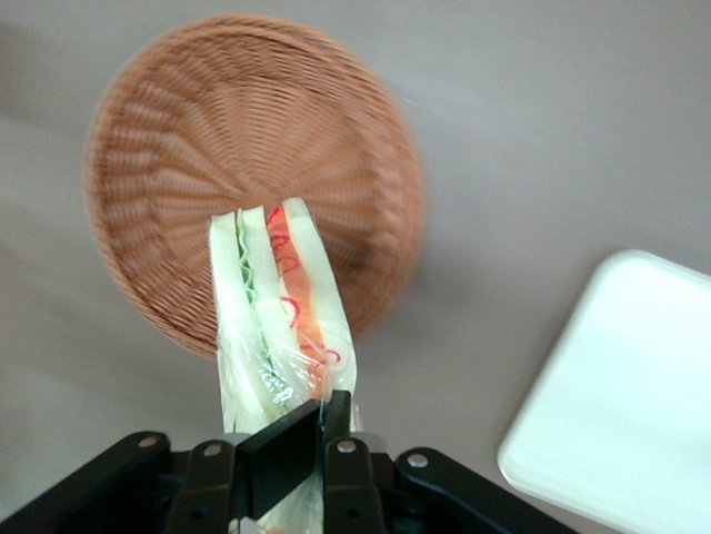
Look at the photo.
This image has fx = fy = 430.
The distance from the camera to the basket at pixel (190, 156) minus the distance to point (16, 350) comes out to -9 cm.
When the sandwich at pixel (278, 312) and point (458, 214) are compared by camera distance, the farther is point (458, 214).
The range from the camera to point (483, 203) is 39 cm.
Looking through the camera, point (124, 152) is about 38 cm away.
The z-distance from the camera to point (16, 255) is 46 cm.
